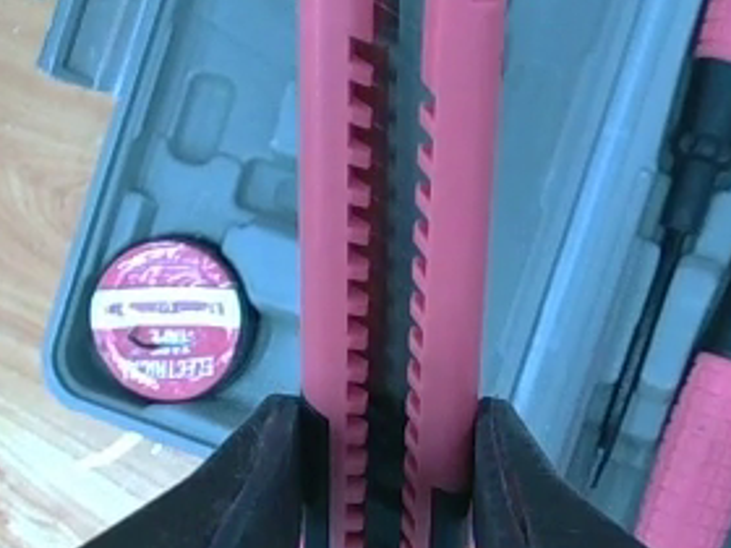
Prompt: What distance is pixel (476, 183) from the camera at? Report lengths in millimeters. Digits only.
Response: 118

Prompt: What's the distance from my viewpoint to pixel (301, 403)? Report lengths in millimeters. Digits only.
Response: 136

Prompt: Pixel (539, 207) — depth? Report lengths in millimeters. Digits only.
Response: 254

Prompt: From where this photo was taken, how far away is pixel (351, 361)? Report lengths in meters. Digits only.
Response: 0.129

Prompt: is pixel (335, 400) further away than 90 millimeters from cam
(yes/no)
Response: Yes

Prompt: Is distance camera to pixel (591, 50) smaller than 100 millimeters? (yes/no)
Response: No

